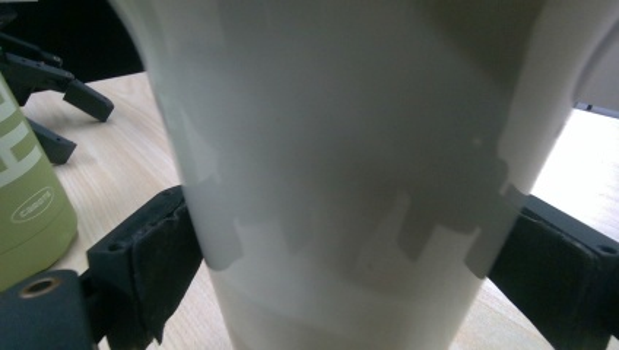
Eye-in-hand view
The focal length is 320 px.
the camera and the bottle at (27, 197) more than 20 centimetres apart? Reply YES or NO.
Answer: NO
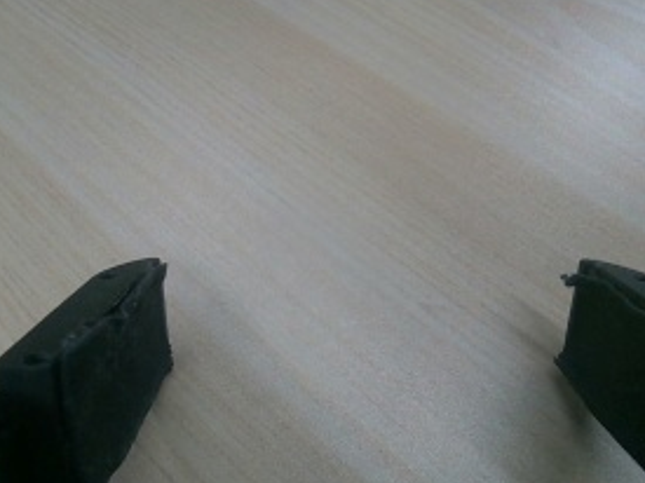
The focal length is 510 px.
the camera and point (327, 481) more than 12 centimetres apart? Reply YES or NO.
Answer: NO
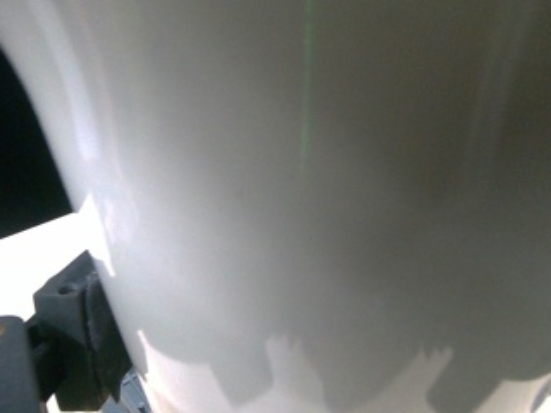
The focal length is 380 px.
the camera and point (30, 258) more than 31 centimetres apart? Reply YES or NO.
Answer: YES
